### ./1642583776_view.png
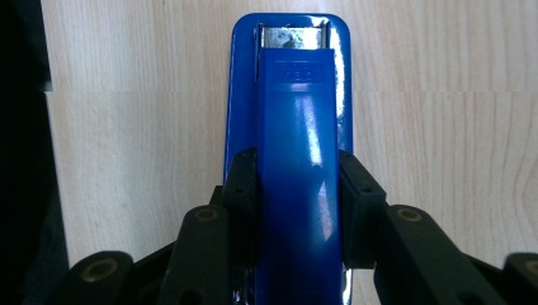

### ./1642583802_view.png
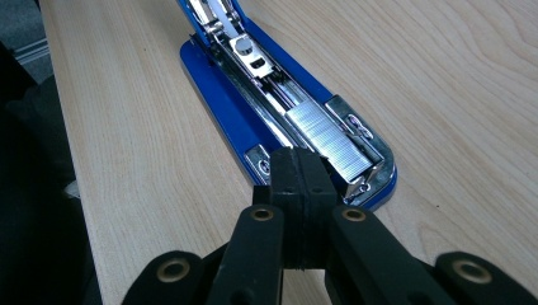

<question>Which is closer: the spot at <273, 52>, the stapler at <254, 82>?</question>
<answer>stapler at <254, 82></answer>
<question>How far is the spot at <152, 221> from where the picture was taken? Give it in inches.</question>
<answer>5.0</answer>
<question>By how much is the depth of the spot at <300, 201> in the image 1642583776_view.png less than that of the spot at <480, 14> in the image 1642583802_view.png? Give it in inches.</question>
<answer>3.3</answer>
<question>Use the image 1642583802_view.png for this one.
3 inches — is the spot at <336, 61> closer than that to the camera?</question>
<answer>No</answer>
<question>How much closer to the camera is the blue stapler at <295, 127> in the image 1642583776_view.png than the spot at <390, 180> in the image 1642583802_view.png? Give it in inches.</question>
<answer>1.1</answer>
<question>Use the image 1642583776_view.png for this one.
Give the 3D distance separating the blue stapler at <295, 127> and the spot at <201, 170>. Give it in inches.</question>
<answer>2.6</answer>
